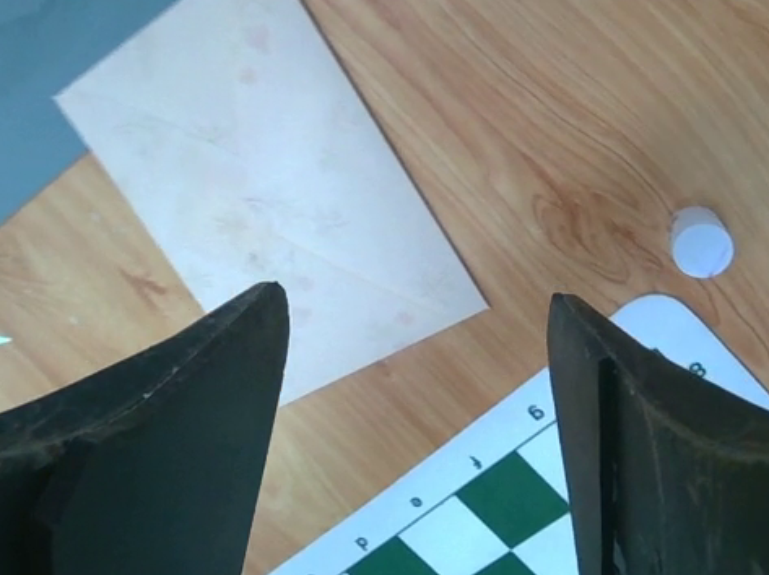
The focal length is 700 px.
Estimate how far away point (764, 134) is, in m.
0.24
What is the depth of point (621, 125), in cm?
24.7
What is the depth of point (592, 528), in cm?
10.0
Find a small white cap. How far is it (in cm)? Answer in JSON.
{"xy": [704, 247], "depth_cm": 23.3}
